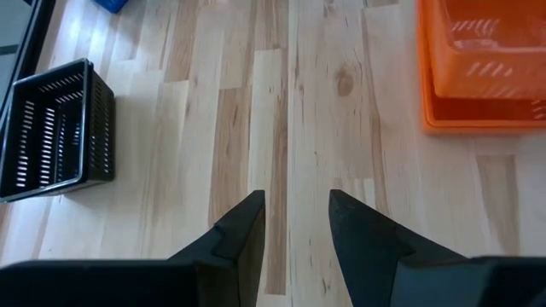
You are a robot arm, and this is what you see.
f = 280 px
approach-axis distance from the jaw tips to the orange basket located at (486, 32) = 21.1 centimeters.
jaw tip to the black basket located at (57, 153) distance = 38.4 centimeters.
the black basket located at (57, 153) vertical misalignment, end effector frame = Down 6.3 centimeters.
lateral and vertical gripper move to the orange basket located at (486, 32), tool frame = Right 20.6 centimeters / up 7.9 centimeters.
